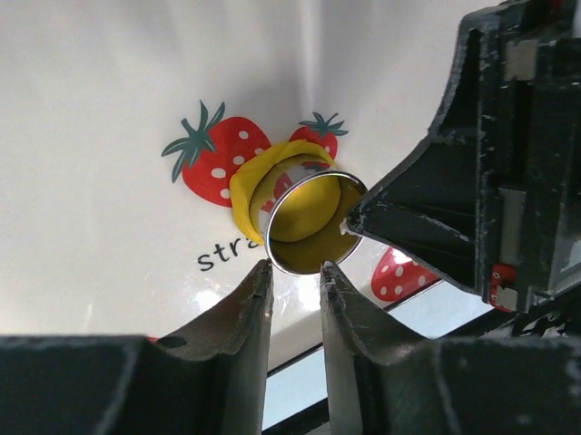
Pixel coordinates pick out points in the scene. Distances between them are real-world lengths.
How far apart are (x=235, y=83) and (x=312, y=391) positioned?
267mm

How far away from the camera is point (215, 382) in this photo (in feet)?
0.166

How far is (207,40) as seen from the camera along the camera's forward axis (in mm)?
168

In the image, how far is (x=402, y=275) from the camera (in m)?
0.302

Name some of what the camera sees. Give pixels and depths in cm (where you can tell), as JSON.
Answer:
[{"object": "small metal ring cutter", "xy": [312, 224]}, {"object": "dough", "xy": [251, 188], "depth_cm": 20.5}]

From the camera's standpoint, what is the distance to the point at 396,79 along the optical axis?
21.5 cm

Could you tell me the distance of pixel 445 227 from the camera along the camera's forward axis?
0.519 ft

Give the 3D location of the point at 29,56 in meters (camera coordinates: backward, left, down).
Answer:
(-0.146, 0.097, -0.060)

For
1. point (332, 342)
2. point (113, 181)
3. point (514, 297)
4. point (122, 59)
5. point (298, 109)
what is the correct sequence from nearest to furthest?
1. point (332, 342)
2. point (514, 297)
3. point (122, 59)
4. point (113, 181)
5. point (298, 109)

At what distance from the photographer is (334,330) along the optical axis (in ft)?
0.291

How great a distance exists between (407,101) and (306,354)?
19.3 cm

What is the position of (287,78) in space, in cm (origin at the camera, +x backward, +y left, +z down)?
(-19.0, 0.1, -6.8)

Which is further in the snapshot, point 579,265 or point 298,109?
point 298,109

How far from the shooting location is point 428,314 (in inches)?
13.94

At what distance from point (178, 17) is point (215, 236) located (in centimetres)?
10.8

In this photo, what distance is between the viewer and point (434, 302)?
34.7 cm

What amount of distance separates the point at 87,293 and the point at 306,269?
115 millimetres

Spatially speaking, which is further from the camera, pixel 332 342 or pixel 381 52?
pixel 381 52
